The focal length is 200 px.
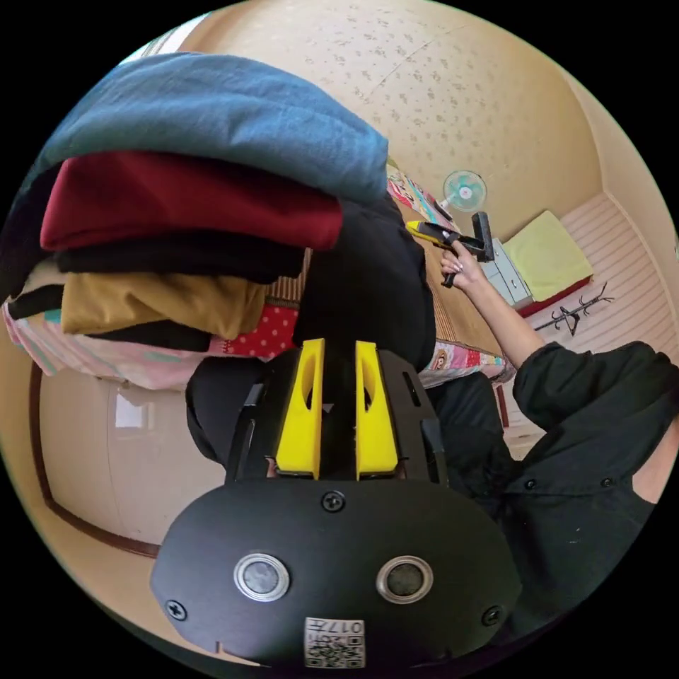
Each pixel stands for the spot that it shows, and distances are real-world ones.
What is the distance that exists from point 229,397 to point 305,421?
0.25 m

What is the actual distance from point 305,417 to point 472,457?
0.61 metres

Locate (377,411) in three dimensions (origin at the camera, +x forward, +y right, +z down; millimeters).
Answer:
(79, 15, 27)

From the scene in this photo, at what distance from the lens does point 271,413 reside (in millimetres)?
77

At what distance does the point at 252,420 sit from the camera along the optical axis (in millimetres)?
74

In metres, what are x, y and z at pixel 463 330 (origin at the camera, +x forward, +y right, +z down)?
(0.689, 0.473, -0.065)

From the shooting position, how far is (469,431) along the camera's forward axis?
1.743ft

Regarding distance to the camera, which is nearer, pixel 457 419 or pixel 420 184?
pixel 457 419

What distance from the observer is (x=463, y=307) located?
79.0 centimetres

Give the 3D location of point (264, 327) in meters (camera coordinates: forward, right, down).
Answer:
(0.298, -0.121, -0.032)

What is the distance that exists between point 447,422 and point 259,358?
0.63 metres

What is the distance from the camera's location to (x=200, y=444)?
0.901 ft

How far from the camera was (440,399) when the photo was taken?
699mm

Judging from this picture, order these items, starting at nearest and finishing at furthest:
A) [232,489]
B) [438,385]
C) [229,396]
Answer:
1. [232,489]
2. [229,396]
3. [438,385]

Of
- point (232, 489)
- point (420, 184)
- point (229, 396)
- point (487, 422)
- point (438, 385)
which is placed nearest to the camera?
point (232, 489)

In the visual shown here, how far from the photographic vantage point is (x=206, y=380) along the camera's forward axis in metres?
0.27

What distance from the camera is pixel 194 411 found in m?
0.27

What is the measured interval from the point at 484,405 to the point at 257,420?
2.498 feet

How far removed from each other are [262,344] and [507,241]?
10.912ft

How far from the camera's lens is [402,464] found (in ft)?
0.20

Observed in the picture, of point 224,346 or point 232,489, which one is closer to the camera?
point 232,489

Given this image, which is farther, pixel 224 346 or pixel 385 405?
pixel 224 346

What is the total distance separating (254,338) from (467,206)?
6.873ft
